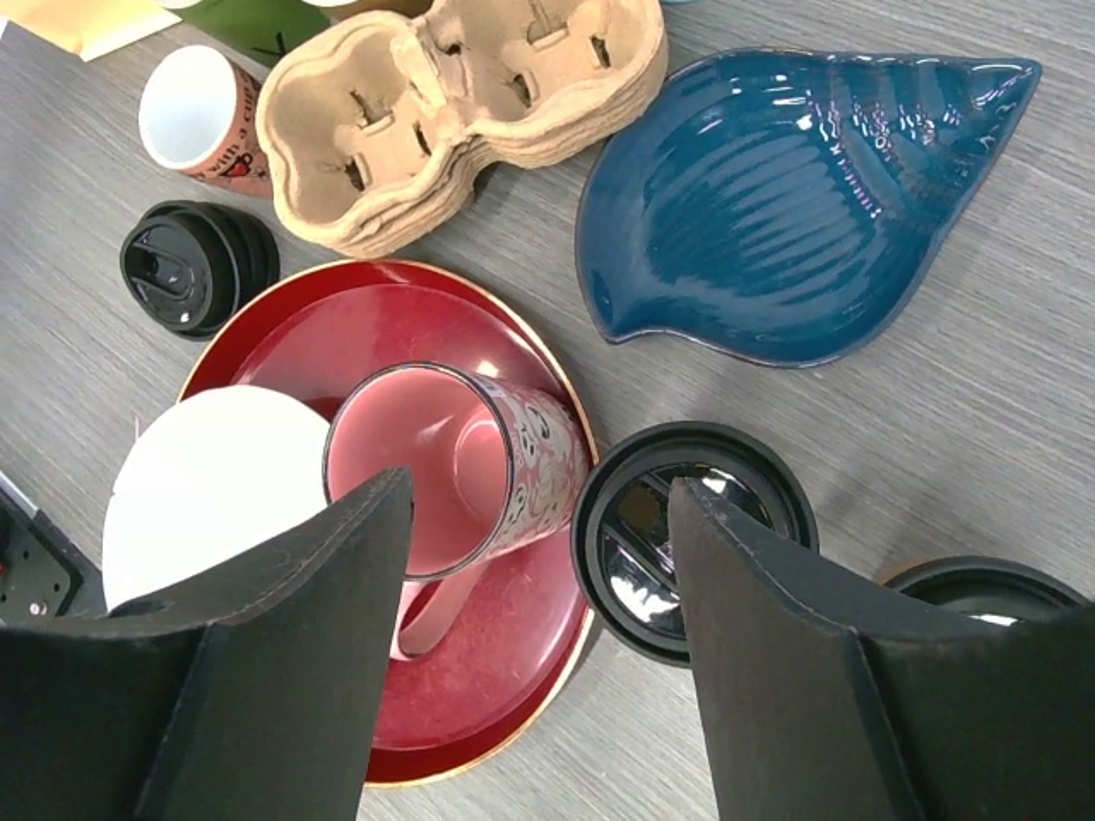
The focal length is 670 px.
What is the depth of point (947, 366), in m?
0.314
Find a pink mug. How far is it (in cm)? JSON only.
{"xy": [473, 500], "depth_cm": 37.4}
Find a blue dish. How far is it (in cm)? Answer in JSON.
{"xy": [770, 214], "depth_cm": 32.9}
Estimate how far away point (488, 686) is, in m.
0.376
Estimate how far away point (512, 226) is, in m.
0.390
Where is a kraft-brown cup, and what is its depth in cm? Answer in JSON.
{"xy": [199, 101], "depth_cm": 36.0}
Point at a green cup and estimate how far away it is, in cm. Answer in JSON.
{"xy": [264, 29], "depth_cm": 39.2}
